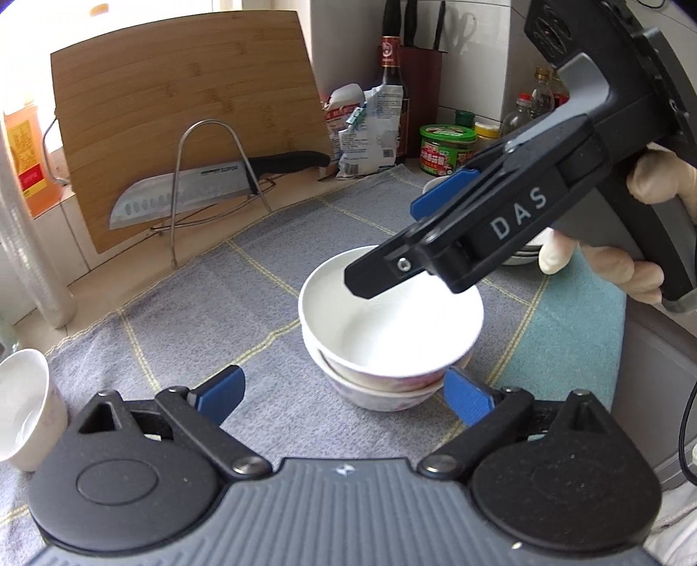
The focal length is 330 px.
Q: Work out whether the point at (189, 439) or the point at (232, 119) is the more distant one.
A: The point at (232, 119).
Q: Work out whether the point at (304, 42) or the point at (206, 108) is the more distant one.
A: The point at (304, 42).
Q: Work out whether the point at (100, 126) or the point at (429, 429) is the more distant one.
A: The point at (100, 126).
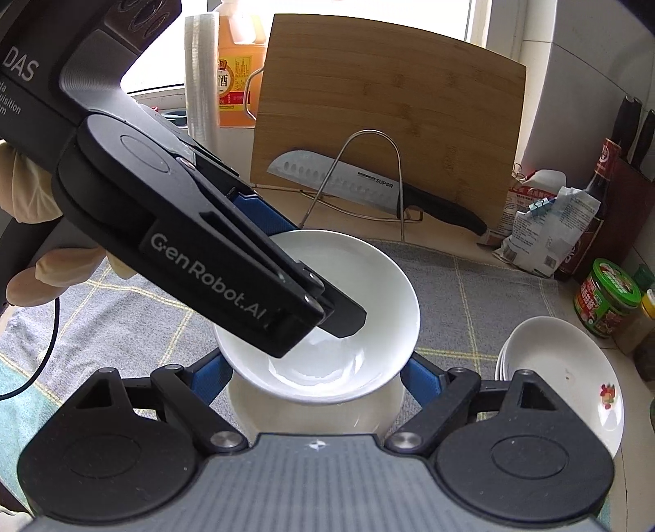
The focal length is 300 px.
Q: Work out whether the point at (396, 25) or the point at (240, 98) is the more distant one.
A: The point at (240, 98).
Q: Work out whether the point at (228, 192) or the point at (269, 251) is the more distant one.
A: The point at (228, 192).
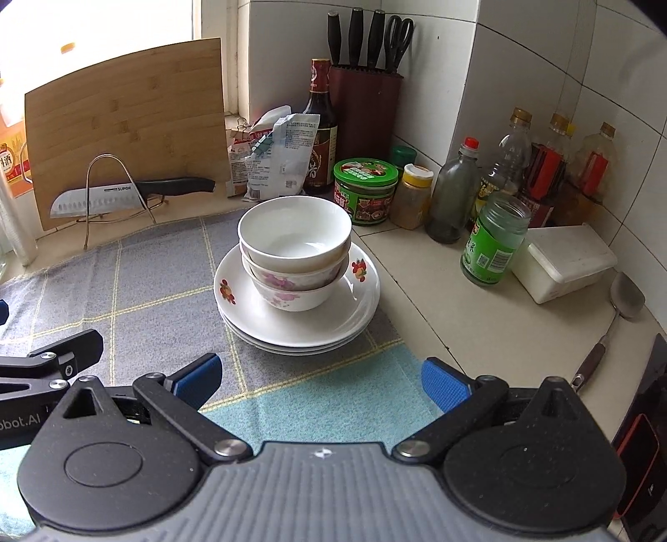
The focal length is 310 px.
Q: Work out whether the point at (509, 50) or the point at (229, 79) is the more distant one.
A: The point at (229, 79).
Q: Work out whether the point at (242, 45) or the point at (560, 368) is the more distant one.
A: The point at (242, 45).
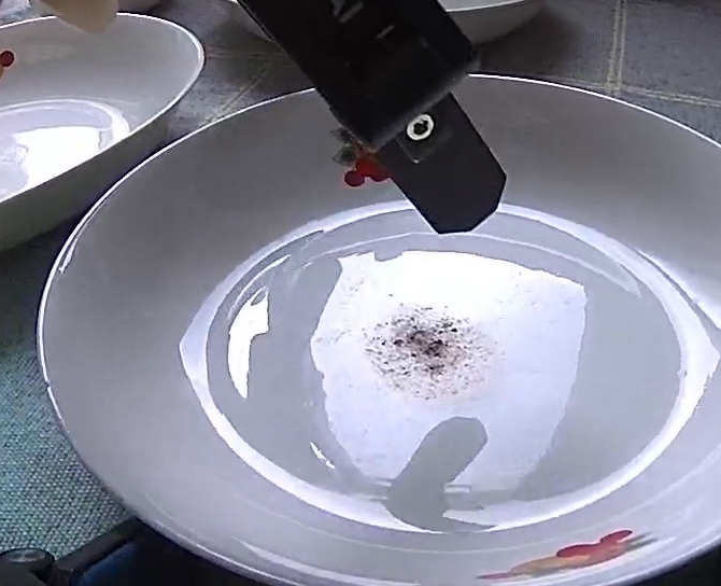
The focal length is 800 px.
Q: Work out whether the point at (334, 585) or the point at (362, 524) is the more distant one.
A: The point at (362, 524).
Q: Work out whether the point at (37, 69) or the point at (412, 138) is the more distant one.
A: The point at (37, 69).
